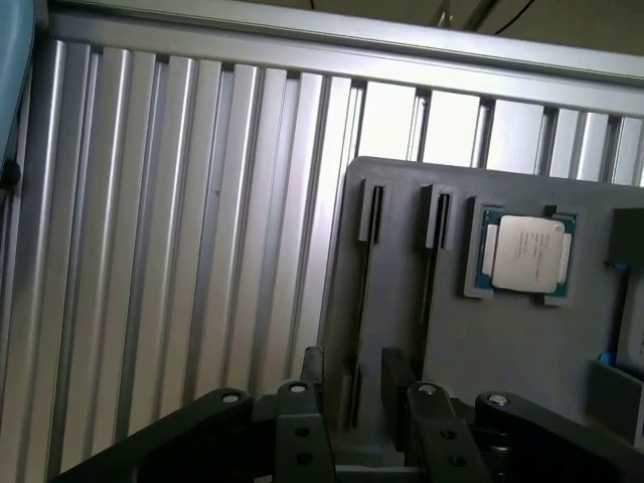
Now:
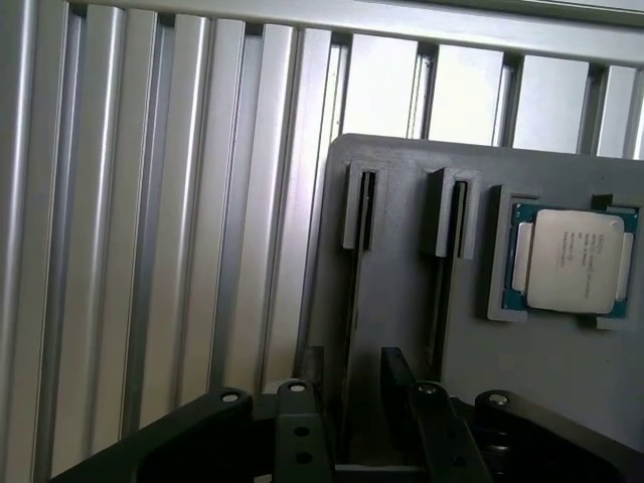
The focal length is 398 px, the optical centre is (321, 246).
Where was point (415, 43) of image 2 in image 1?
[414, 89]
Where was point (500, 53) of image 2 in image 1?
[477, 98]
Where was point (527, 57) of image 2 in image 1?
[498, 101]
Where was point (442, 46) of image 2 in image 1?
[434, 91]
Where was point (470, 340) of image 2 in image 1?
[451, 312]
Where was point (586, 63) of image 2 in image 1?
[541, 106]
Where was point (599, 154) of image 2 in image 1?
[551, 174]
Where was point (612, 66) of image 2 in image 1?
[561, 109]
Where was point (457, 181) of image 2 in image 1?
[441, 194]
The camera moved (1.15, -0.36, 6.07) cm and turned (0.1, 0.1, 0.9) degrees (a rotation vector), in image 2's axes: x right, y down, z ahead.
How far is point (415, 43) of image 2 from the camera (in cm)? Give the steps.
Match in image 1: (414, 89)
Lens distortion: small
With the camera's turn undone = (414, 89) rotated by (-0.1, -0.1, -0.9) degrees = (411, 88)
Disparity in y = 88 - 43 = 45 px
Pixels from centre = 88 - 246 = -158 px
Depth = (focal length * move down - pixels from centre * move ahead) / disparity = (398 * (-0.36) - (-158) * 6.07) / 45 = (-143.28 - (-959.06)) / 45 = 815.78 / 45 = 18.1 cm
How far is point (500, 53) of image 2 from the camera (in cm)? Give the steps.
Match in image 1: (477, 98)
Lens distortion: small
With the camera's turn undone = (477, 98) rotated by (-0.1, -0.1, -0.9) degrees = (474, 96)
Disparity in y = 96 - 53 = 43 px
Pixels from centre = 96 - 246 = -150 px
Depth = (focal length * move down - pixels from centre * move ahead) / disparity = (398 * (-0.36) - (-150) * 6.07) / 43 = (-143.28 - (-910.5)) / 43 = 767.22 / 43 = 17.8 cm
